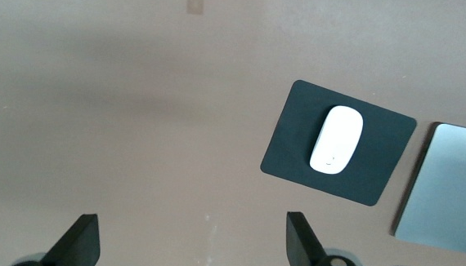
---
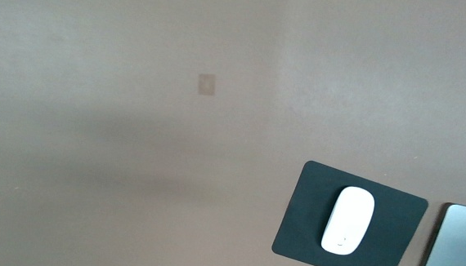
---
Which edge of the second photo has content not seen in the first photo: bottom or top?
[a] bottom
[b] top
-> [b]
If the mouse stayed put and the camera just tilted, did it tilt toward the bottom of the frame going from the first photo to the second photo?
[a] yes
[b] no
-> [b]
